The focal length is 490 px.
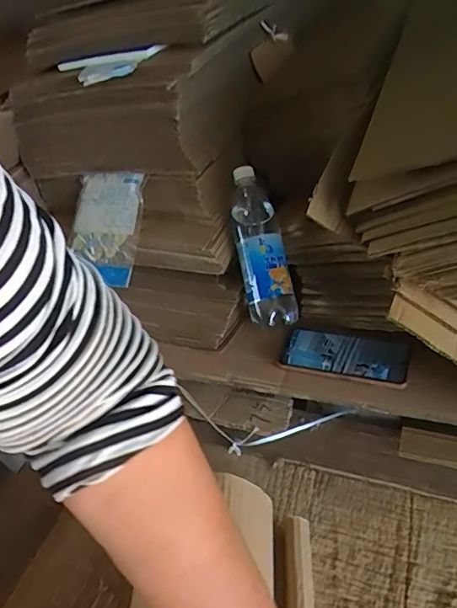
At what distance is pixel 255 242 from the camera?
659 mm

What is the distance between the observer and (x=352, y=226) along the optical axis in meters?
0.532

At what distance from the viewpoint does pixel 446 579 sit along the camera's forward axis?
47.9 centimetres

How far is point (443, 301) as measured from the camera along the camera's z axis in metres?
0.530

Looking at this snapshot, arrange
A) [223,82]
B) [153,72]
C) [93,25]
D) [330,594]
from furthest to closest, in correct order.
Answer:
[93,25]
[223,82]
[153,72]
[330,594]

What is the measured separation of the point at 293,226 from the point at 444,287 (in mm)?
233

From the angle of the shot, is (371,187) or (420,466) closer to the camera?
(371,187)

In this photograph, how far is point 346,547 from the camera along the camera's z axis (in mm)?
508

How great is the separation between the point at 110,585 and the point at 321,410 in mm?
319

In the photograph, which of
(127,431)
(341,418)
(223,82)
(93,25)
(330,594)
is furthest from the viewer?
(93,25)

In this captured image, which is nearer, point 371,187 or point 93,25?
point 371,187

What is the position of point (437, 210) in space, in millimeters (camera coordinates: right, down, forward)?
(195, -88, 454)

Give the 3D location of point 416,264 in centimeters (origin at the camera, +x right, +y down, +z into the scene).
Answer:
(18.0, -3.8, 46.6)

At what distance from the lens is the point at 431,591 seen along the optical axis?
47.1 cm

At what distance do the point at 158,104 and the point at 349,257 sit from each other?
13.93 inches

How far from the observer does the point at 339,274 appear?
0.665 m

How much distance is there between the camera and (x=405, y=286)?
1.728ft

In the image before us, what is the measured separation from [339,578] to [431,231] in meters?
0.353

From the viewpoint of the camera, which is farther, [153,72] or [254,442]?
[153,72]

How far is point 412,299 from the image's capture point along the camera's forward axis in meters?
0.529

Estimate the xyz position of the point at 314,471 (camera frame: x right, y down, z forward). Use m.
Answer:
(0.102, 0.199, 0.578)

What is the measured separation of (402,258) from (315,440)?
0.260m

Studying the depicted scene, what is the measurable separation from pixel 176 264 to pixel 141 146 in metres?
0.189
